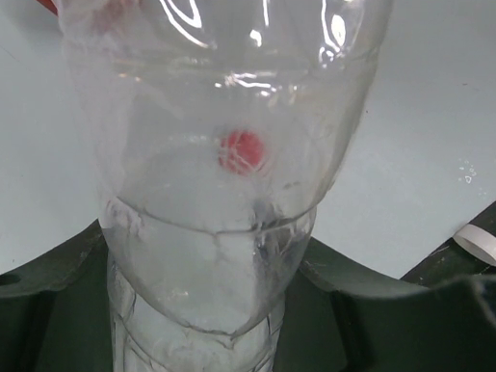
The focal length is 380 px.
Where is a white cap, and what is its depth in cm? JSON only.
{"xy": [473, 239], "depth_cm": 24.2}
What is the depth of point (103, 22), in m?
0.33
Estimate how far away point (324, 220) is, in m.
0.28
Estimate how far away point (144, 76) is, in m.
0.33
